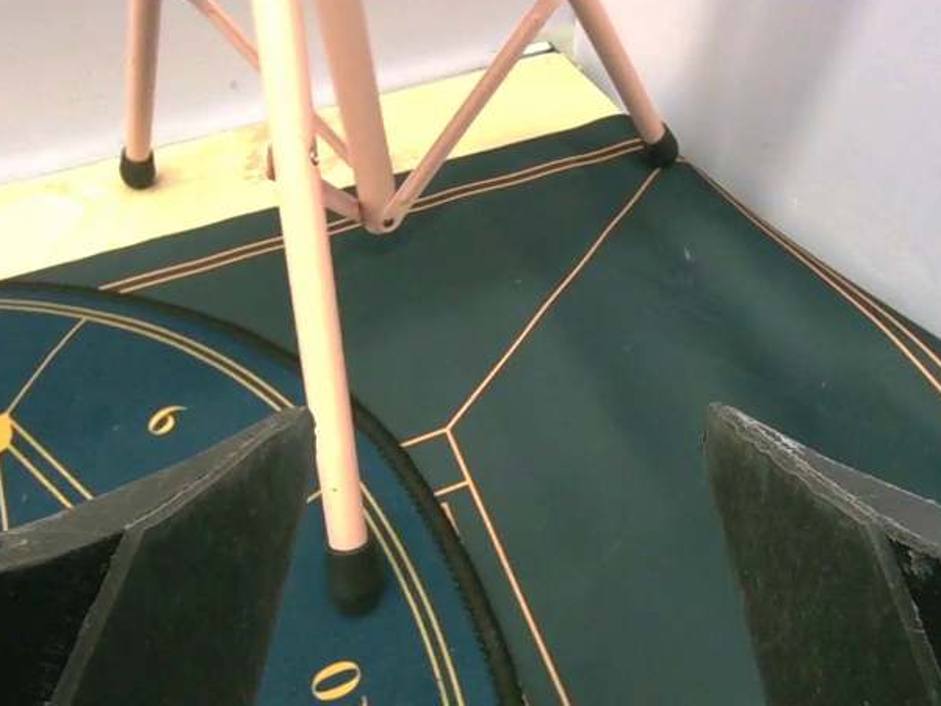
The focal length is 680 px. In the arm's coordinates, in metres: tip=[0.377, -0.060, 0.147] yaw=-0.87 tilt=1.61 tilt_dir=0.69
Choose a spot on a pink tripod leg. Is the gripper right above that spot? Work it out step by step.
Pink tripod leg: at (310, 266)
Where the gripper would land: (521, 670)
Offset right in the image ≈ -0.057 m
Offset up in the image ≈ 0.073 m
Image right, in the arm's axes = (cos(yaw), sin(yaw)) = (cos(-0.87), sin(-0.87)) = (0.645, -0.764)
Image up, in the arm's axes = (-sin(yaw), cos(yaw)) = (0.764, 0.645)
Move = offset right * image right + offset up * image up = -0.057 * (0.645, -0.764) + 0.073 * (0.764, 0.645) = (0.019, 0.091) m
Goal = tip + move = (0.377, -0.060) + (0.019, 0.091) = (0.396, 0.031) m
Distance to move = sqrt(0.019^2 + 0.091^2) = 0.093 m
Lined up (within 0.02 m)? 0.093 >= 0.02, so no
